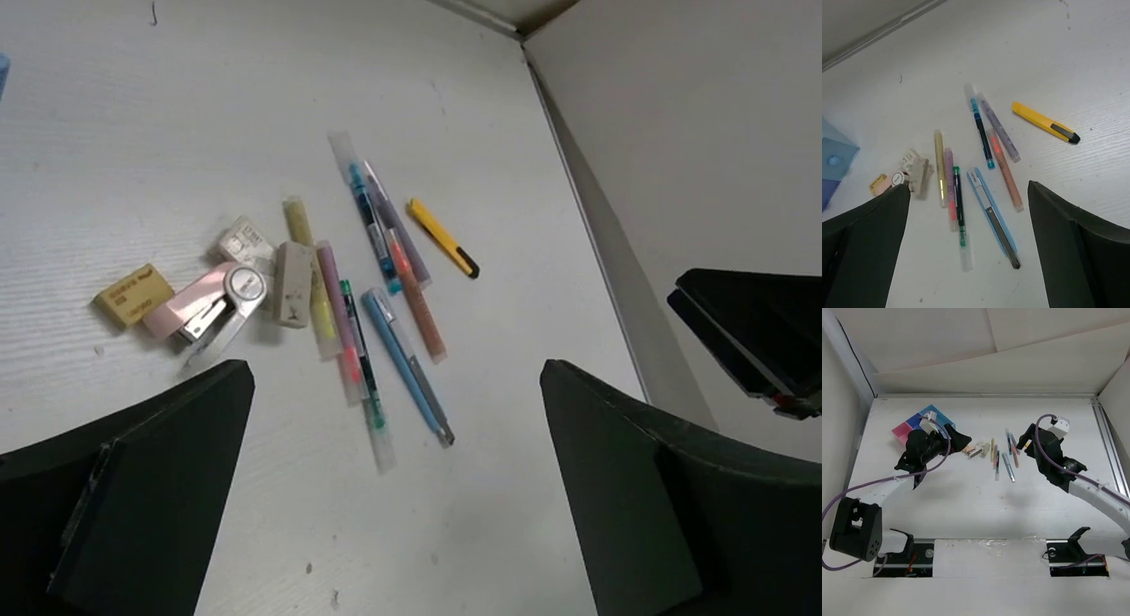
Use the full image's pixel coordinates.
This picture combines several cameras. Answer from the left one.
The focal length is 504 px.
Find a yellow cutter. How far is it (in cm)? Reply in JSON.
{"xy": [441, 238], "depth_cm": 46.8}
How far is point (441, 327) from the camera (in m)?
0.444
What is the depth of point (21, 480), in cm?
6.4
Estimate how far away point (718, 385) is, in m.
0.723
